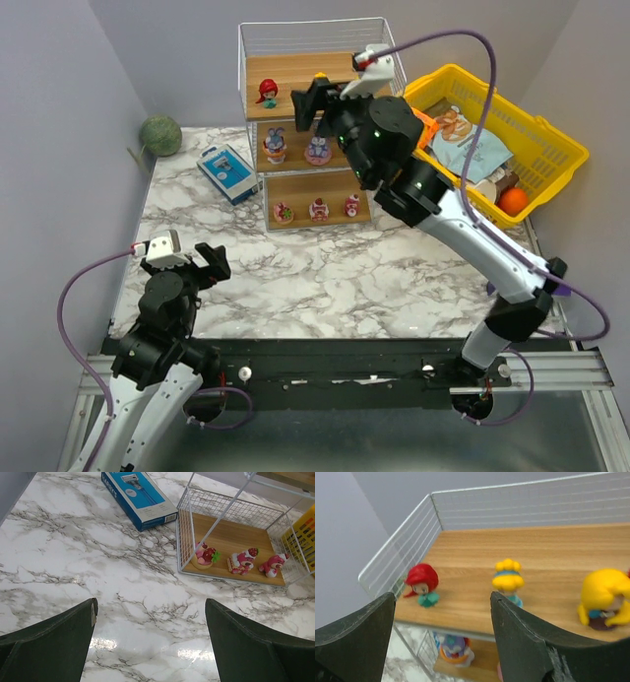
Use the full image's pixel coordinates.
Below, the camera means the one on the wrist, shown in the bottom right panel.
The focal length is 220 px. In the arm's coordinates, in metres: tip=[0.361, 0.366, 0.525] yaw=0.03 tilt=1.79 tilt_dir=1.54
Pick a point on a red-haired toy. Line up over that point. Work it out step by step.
Red-haired toy: pixel (422, 583)
Going straight down, the gripper lands at: (470, 663)
Gap right in the picture: about -0.038 m
Gap up in the picture: about 0.075 m
Picture right, in the arm's axes = (cos(yaw), sin(yaw)) = (cos(0.03), sin(0.03)) = (1.000, 0.030)
Picture up, in the arm's axes = (-sin(yaw), cos(yaw)) = (-0.030, 1.000)
Move = gap right * picture right + gap up * picture up = -0.038 * (1.000, 0.030) + 0.075 * (-0.030, 1.000) = (-0.040, 0.074) m
New position = tip + move = (0.361, 0.366) + (-0.040, 0.074) = (0.321, 0.440) m
Length of the move = sqrt((-0.040)^2 + 0.074^2) = 0.084 m
Lined up before the move (within 0.02 m)? 0.084 >= 0.02, so no
